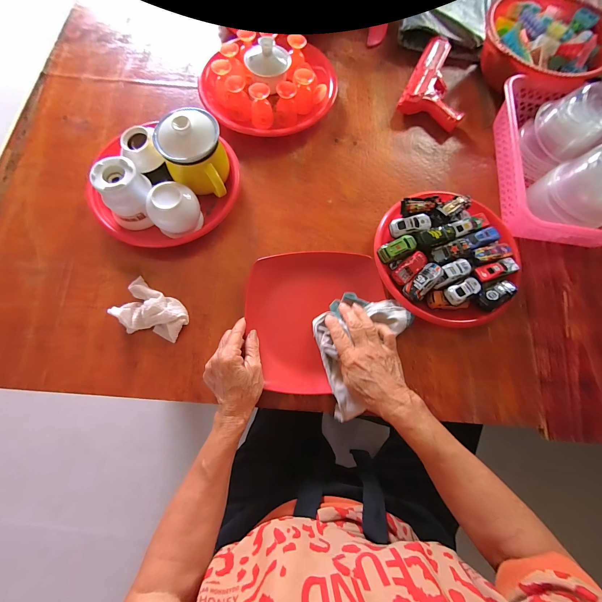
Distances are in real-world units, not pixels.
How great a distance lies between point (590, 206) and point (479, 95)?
0.329 metres

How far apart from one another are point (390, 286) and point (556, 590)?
327 millimetres

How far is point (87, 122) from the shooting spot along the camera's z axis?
50.7cm

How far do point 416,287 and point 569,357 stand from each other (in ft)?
0.868

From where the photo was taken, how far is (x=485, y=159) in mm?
525

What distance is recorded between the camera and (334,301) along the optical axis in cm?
42.2

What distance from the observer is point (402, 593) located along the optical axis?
8.15 inches

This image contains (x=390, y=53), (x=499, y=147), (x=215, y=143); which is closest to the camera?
(x=215, y=143)

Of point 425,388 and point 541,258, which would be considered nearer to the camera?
point 425,388

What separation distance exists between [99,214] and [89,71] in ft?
1.194

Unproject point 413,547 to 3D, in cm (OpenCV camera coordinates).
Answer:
(10.5, 22.9, 25.3)

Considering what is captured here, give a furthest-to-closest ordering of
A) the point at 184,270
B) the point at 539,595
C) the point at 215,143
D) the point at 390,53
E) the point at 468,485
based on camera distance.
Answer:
the point at 390,53, the point at 184,270, the point at 215,143, the point at 468,485, the point at 539,595

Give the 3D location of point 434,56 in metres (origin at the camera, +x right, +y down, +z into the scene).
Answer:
(0.265, -0.486, 0.540)

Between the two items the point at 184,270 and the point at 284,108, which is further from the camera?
the point at 284,108

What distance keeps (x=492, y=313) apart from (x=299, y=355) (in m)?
0.293

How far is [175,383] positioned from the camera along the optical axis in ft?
1.271

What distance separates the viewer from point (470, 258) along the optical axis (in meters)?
0.421

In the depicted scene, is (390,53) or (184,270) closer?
(184,270)

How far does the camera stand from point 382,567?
0.233m

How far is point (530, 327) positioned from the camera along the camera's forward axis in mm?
426

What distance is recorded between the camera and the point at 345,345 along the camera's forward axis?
1.190 feet

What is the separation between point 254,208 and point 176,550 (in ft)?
1.467

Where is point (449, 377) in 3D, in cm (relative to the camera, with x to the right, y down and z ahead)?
(22.0, 11.4, 40.1)
